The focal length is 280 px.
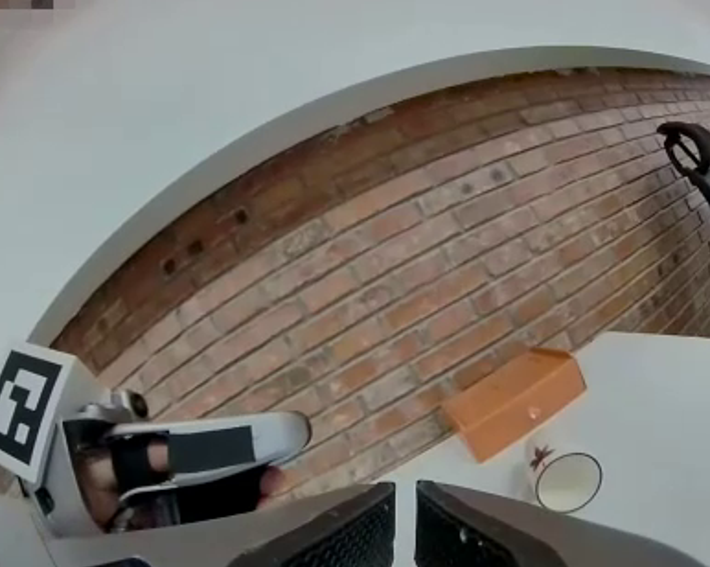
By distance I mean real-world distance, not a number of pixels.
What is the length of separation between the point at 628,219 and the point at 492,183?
426 millimetres

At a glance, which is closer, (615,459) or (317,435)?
(615,459)

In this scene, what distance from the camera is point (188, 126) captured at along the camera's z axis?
18.62 inches

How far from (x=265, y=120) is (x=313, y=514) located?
1.813ft

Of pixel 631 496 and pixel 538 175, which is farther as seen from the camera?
pixel 538 175

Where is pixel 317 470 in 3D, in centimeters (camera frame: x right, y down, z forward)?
(-9.3, 38.9, 50.6)

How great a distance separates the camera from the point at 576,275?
54.1 centimetres

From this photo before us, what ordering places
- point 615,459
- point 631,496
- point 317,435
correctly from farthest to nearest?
point 317,435 > point 615,459 > point 631,496

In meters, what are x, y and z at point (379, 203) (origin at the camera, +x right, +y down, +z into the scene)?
(0.049, -0.167, 0.585)

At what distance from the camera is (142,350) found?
1.865ft

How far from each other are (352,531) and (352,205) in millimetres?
575

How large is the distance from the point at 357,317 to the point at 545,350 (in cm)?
38.4

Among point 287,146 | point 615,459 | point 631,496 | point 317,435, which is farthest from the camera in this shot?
point 287,146

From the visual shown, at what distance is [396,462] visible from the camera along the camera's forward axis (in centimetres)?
49.9

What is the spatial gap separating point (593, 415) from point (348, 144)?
0.70 meters

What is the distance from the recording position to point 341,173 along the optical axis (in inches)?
23.57

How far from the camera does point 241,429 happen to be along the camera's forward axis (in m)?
0.13

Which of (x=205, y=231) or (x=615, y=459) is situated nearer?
(x=615, y=459)

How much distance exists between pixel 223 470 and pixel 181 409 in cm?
57.2

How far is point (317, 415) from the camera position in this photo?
52.5cm

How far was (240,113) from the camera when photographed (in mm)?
473

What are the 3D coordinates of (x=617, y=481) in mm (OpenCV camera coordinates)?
(294, 209, 175)

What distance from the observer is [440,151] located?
59.8cm
